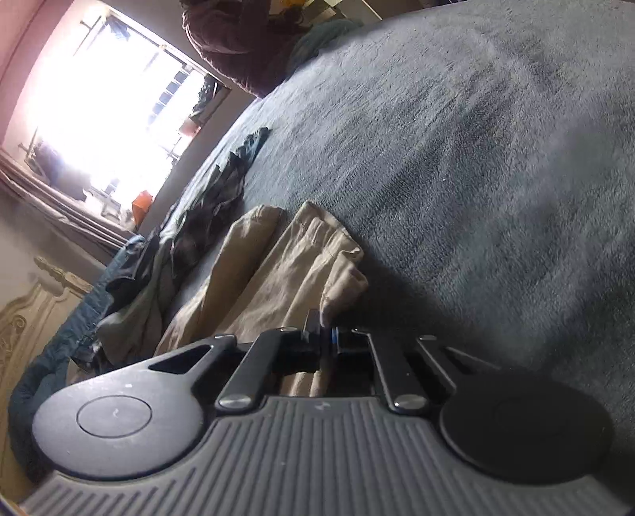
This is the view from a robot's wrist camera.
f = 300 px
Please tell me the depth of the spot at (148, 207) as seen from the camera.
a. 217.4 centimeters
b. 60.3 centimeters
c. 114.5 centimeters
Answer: a.
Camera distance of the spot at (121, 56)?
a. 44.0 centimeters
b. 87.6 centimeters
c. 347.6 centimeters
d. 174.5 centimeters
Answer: d.
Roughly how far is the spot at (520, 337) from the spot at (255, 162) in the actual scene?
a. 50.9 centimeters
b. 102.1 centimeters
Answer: a.
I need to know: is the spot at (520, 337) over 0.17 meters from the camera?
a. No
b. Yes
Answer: a.
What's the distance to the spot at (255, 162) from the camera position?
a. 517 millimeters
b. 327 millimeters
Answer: a.
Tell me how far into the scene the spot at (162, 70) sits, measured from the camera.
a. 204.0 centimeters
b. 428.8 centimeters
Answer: a.
